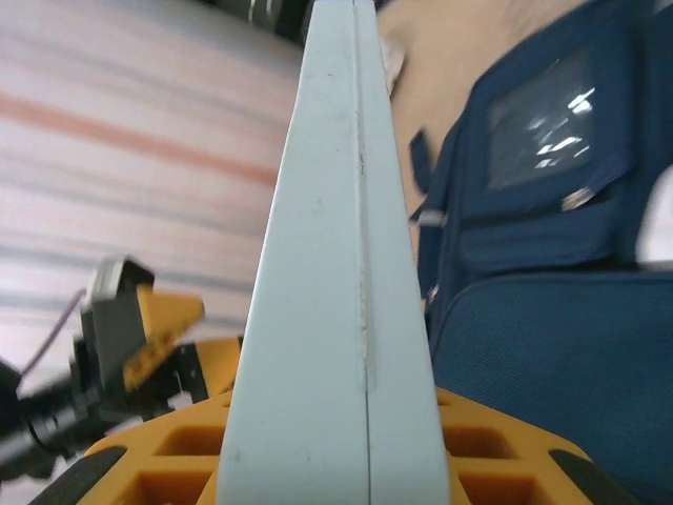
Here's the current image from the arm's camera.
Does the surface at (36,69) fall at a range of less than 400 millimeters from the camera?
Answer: no
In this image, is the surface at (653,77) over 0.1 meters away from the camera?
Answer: yes
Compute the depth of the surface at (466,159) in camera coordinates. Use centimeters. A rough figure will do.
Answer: It's roughly 34 centimeters from the lens.
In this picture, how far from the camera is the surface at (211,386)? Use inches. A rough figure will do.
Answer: About 14 inches.
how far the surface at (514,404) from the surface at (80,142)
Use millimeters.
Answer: ~746 millimeters
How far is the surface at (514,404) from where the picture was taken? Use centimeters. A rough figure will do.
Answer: Around 23 centimeters.
